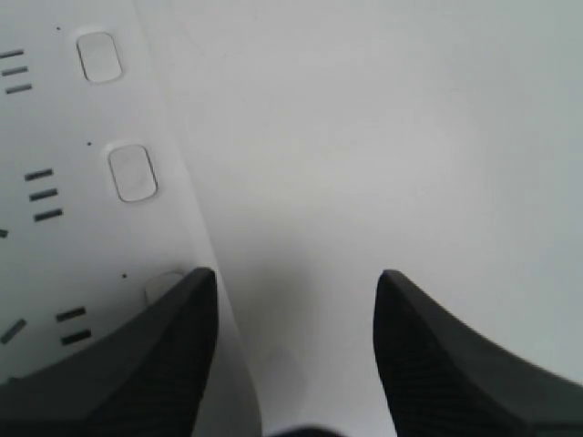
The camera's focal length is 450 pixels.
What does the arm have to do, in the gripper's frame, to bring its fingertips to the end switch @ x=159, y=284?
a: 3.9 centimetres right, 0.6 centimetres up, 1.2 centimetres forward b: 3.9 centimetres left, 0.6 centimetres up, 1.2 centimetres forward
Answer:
b
